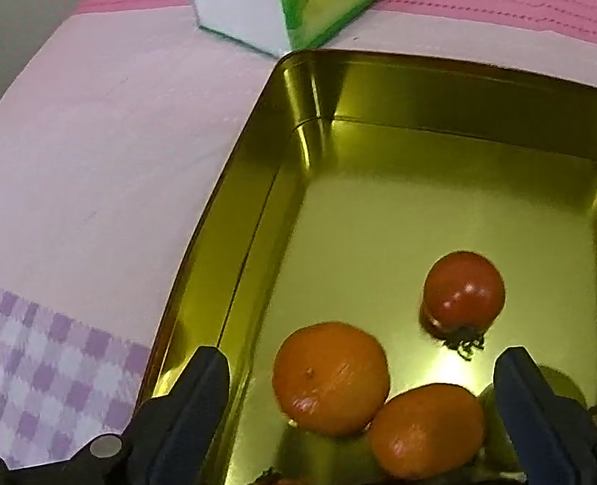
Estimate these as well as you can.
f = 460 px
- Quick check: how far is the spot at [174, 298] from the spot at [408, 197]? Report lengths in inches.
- ~4.4 inches
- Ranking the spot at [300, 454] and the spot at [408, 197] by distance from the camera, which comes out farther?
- the spot at [408, 197]
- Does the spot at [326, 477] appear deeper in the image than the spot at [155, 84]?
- no
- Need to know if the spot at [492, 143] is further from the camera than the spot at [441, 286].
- yes
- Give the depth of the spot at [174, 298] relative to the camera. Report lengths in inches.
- ~5.7 inches
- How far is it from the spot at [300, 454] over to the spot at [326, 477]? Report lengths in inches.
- ~0.5 inches
